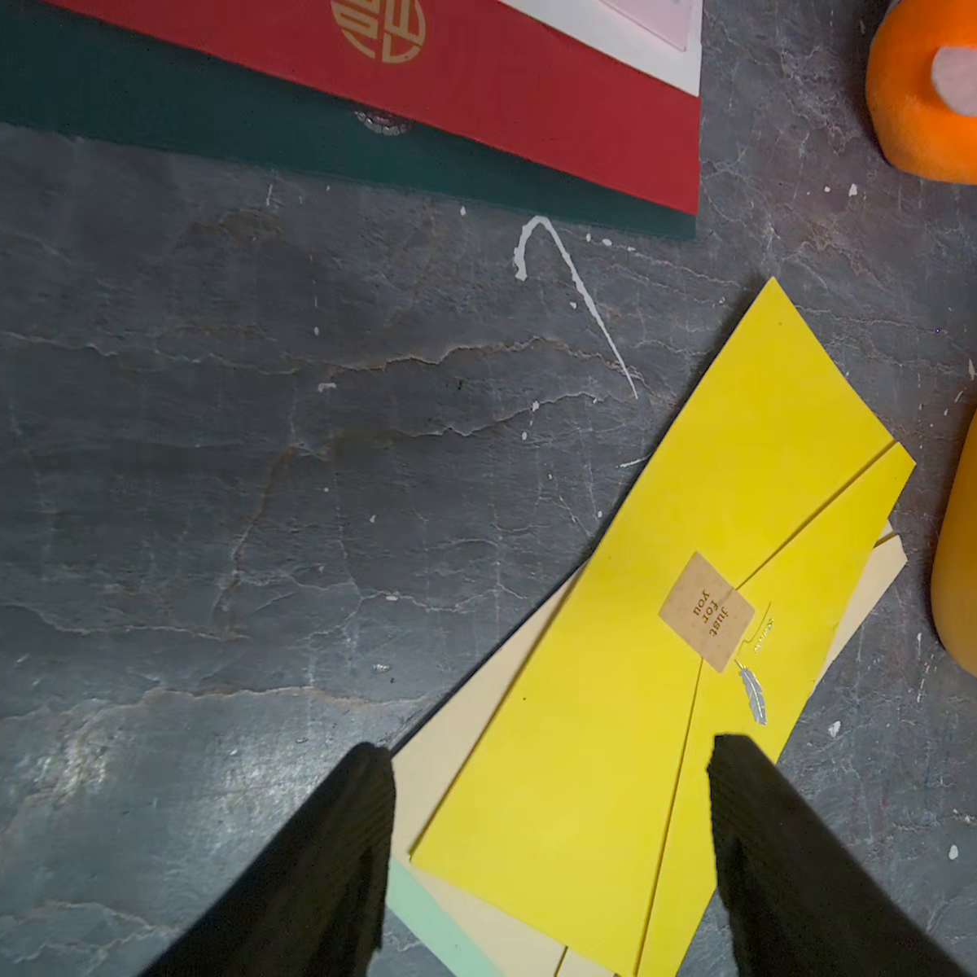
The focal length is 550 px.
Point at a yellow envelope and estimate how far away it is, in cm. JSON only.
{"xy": [571, 819], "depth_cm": 18.2}
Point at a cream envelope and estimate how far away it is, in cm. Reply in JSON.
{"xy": [484, 944], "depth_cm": 17.0}
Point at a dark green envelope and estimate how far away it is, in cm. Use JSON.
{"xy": [18, 63], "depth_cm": 12.5}
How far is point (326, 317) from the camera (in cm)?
15.2
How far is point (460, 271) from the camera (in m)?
0.168
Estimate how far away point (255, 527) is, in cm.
14.5
